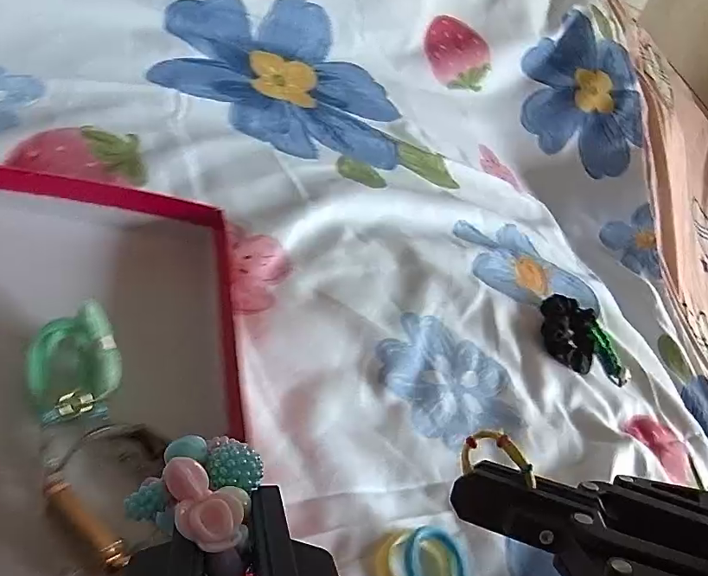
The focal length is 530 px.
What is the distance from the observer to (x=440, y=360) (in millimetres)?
351

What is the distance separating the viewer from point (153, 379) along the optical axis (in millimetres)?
227

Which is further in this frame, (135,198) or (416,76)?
(416,76)

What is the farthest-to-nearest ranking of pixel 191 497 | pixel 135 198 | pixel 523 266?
1. pixel 523 266
2. pixel 135 198
3. pixel 191 497

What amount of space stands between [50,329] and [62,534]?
0.291 ft

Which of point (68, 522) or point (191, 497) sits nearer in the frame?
point (191, 497)

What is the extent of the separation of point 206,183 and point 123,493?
0.25m

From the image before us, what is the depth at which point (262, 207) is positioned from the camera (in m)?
0.38

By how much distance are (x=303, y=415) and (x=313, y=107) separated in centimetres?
38.1

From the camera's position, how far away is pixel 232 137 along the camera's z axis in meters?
0.43

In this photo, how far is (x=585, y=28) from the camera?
75.5cm

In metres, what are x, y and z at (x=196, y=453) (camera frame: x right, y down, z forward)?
(-0.036, 0.039, 0.117)

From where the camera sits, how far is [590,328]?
438 millimetres

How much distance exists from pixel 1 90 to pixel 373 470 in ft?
1.31

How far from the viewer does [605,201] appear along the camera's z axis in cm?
75.8

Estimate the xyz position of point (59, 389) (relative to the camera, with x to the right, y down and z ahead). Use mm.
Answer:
(-120, 40, 193)

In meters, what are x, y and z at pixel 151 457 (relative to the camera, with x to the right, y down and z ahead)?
(-0.081, 0.068, 0.198)

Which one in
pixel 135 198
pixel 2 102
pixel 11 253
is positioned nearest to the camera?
pixel 11 253

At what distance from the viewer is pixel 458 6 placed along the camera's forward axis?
2.161 feet

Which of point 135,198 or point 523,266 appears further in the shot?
point 523,266

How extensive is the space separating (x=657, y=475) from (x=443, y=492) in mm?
219

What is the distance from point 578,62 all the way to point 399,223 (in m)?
0.55

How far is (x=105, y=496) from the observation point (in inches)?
7.01
